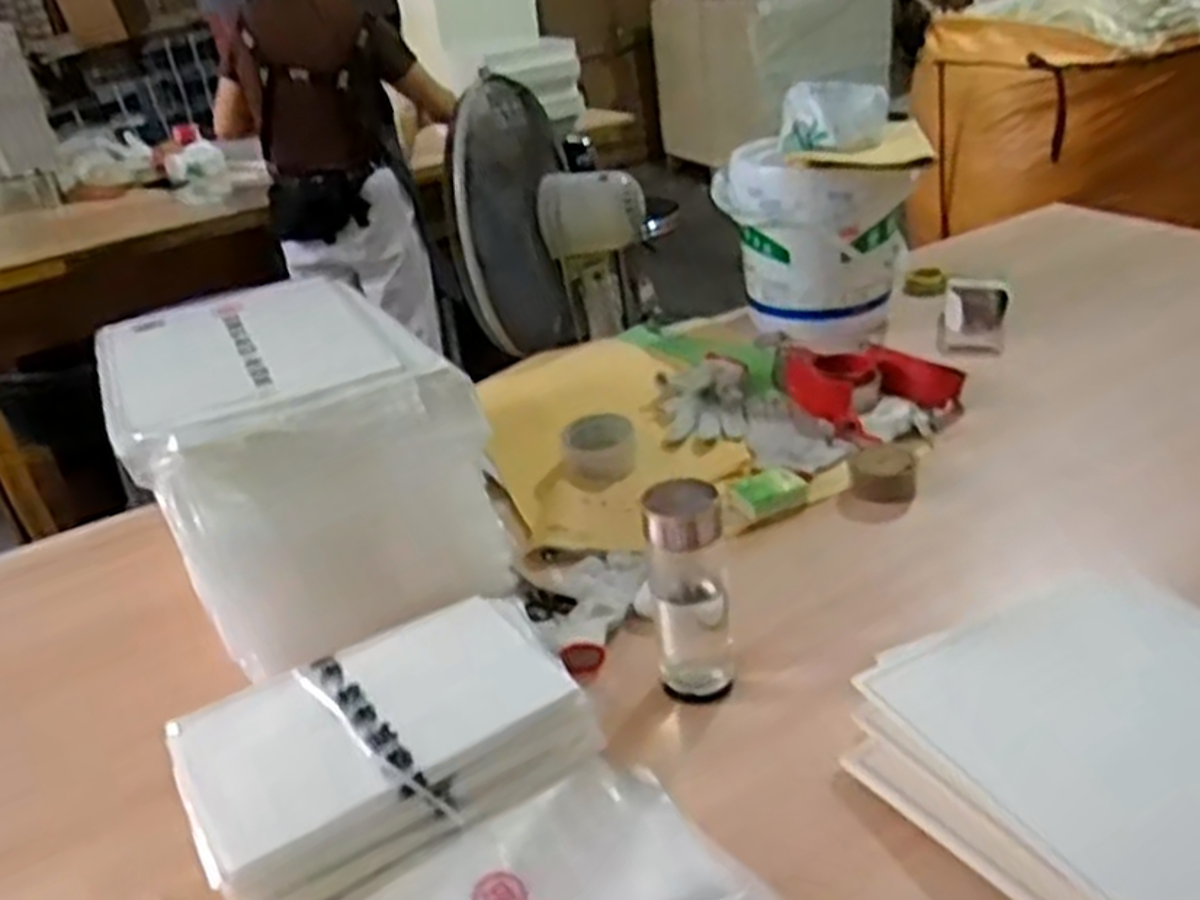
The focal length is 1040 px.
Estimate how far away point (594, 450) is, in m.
1.23
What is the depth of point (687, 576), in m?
0.84
